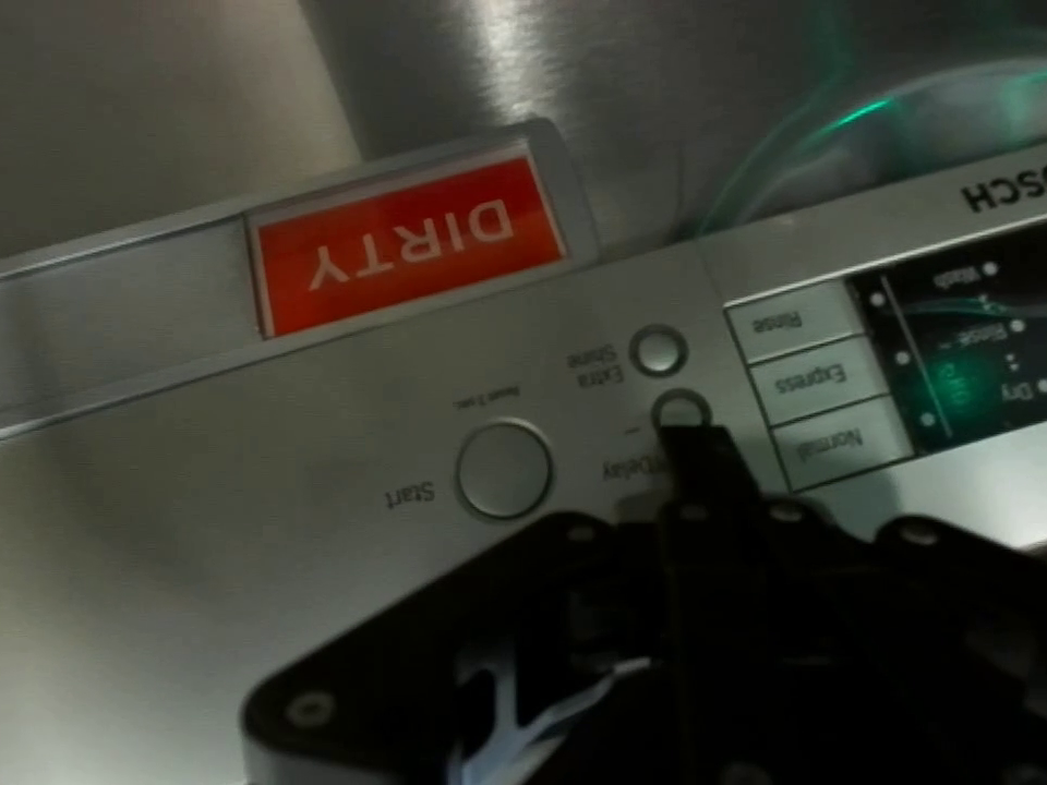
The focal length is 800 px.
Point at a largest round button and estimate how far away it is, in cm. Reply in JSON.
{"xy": [505, 469], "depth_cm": 17.8}
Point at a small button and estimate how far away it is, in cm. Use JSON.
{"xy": [659, 351], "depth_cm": 18.4}
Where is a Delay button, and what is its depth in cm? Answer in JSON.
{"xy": [680, 406], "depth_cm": 18.0}
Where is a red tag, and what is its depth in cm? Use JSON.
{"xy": [408, 242], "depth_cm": 20.8}
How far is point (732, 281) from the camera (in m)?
0.19
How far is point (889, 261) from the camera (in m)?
0.19
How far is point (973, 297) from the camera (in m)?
0.19
